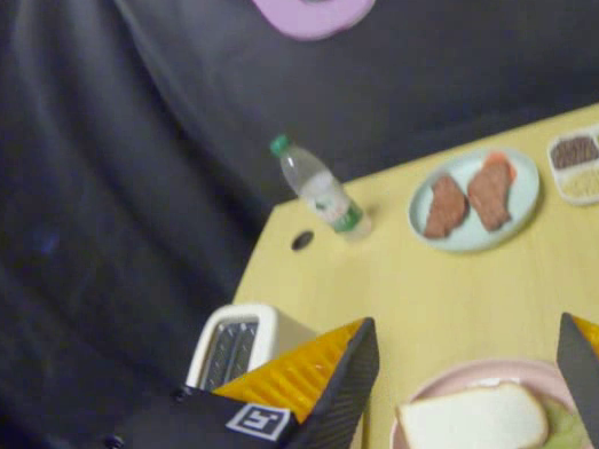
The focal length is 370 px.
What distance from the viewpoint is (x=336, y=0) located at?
0.604 meters

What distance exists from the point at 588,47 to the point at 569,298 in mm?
554

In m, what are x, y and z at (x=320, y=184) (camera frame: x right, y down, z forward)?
(0.031, -0.068, 0.572)

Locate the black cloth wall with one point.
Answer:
[109, 134]

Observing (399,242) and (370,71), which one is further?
(370,71)

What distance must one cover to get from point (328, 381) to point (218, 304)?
3.020 feet

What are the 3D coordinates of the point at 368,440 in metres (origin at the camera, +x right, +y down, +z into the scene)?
(0.044, 0.291, 0.376)

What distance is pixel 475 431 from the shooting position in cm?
25.6

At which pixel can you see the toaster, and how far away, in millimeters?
(233, 345), 385 millimeters

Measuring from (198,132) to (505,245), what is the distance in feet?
2.563

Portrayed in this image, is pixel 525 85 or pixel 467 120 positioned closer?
pixel 525 85

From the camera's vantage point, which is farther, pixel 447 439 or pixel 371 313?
pixel 371 313

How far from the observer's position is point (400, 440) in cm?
32.7

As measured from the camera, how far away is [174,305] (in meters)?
0.901

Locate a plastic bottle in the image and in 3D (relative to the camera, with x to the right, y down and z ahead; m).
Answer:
(320, 188), at (0.031, -0.062, 0.574)

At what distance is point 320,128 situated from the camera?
83.6 centimetres

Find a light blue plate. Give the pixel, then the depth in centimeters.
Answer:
(474,199), 49.5 centimeters

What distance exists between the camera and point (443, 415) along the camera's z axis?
285 mm

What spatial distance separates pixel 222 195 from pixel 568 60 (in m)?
0.887

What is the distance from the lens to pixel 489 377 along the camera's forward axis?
1.016 feet

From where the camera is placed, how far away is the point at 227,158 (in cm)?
96.7
